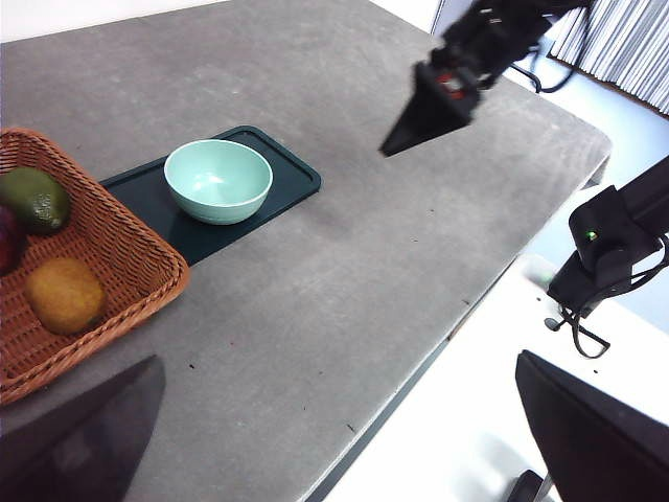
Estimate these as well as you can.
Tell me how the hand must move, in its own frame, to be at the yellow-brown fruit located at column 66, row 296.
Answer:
9.3 in left / 4.3 in down / 10.4 in forward
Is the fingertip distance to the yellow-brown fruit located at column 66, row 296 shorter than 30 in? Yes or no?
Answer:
Yes
